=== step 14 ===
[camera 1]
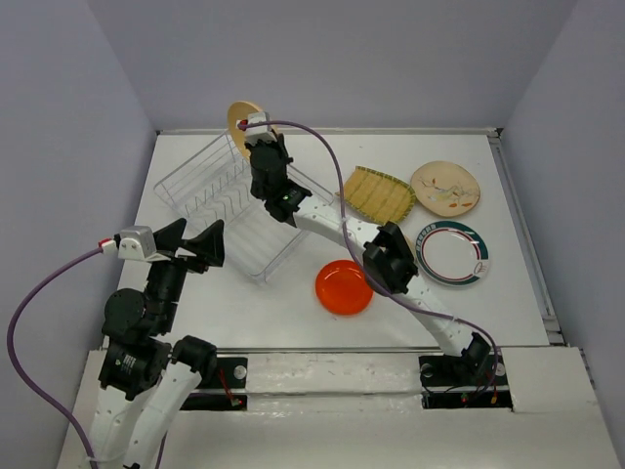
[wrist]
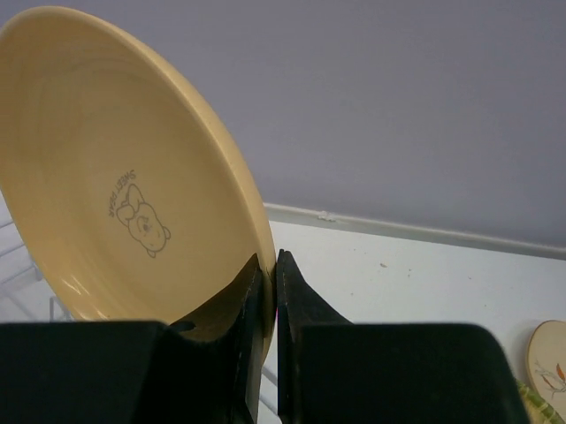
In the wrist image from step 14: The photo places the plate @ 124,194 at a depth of 0.188 m.
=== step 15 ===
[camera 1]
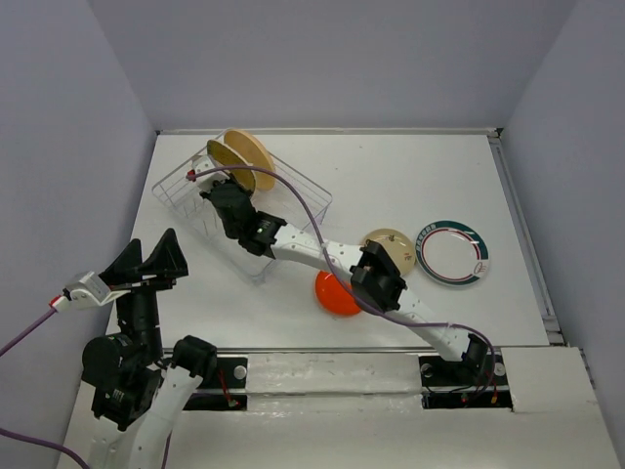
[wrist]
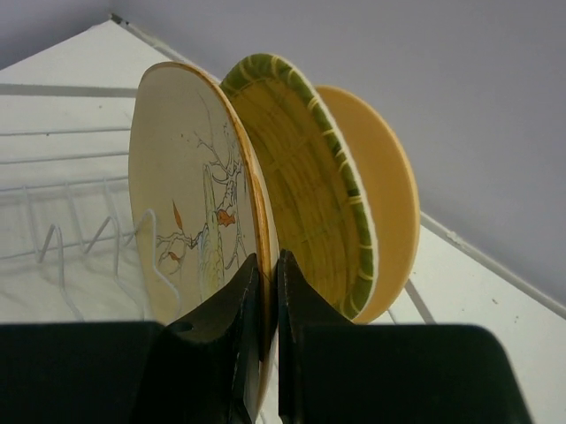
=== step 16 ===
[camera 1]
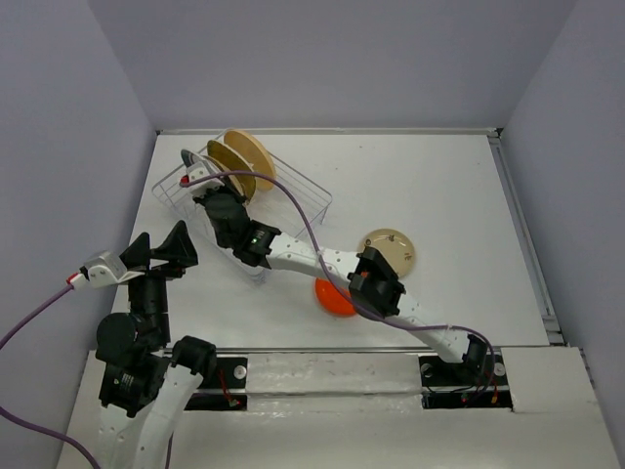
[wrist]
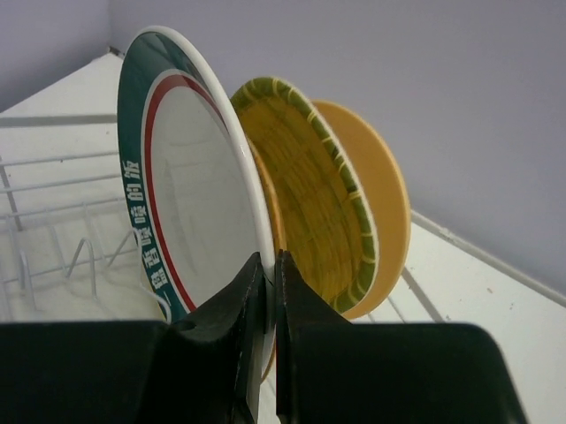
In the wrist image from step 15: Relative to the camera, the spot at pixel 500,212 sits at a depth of 0.508 m.
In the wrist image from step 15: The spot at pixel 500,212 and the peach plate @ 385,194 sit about 0.382 m from each other.
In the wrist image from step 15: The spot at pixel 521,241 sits 0.532 m from the camera.
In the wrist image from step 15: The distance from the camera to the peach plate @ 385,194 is 0.223 m.
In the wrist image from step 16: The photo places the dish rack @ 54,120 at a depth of 0.266 m.
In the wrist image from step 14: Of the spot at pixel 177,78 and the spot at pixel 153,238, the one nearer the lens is the spot at pixel 177,78.
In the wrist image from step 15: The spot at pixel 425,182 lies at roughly 0.521 m from the camera.
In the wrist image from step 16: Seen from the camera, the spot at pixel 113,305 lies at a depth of 0.306 m.
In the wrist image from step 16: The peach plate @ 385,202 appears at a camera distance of 0.249 m.
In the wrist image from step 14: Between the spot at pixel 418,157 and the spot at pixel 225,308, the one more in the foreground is the spot at pixel 225,308.
